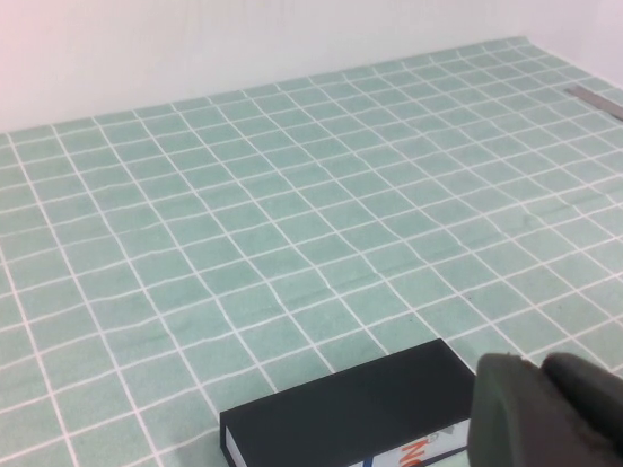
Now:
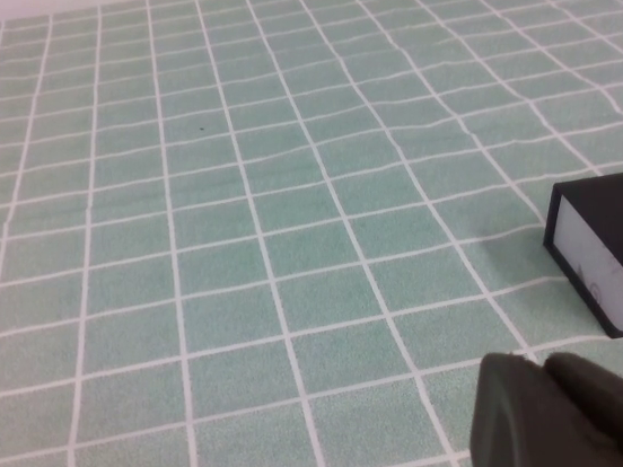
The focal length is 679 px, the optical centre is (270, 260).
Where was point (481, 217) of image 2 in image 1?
[176, 423]
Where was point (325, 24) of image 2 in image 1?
[47, 203]
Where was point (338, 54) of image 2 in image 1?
[59, 241]
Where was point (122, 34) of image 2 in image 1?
out of view
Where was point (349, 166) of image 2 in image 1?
[70, 375]
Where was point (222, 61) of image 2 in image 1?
out of view
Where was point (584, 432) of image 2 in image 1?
on the gripper
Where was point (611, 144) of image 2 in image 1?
[271, 340]
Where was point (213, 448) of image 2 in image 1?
out of view
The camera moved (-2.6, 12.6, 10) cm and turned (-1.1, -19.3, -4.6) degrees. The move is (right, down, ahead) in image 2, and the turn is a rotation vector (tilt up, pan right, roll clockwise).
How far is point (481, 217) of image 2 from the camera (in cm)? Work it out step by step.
Match in image 1: (176, 423)
Lens distortion: small
Without the rotation = (176, 423) rotated by (1.1, 19.3, 4.6) degrees = (394, 412)
Disparity in y = 412 - 217 = 195 px
Pixels from centre = 412 - 260 = 152 px
Depth = (focal length * move down - pixels from centre * move ahead) / disparity = (679 * 12.6 - 152 * 10) / 195 = (8555.4 - 1520) / 195 = 7035.4 / 195 = 36.1 cm
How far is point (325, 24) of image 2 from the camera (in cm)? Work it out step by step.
Match in image 1: (47, 203)
Lens distortion: small
Without the rotation = (47, 203) rotated by (1.1, 19.3, 4.6) degrees = (288, 185)
Disparity in y = 185 - 24 = 161 px
Pixels from centre = 185 - 260 = -75 px
Depth = (focal length * move down - pixels from centre * move ahead) / disparity = (679 * 12.6 - (-75) * 10) / 161 = (8555.4 - (-750)) / 161 = 9305.4 / 161 = 57.8 cm
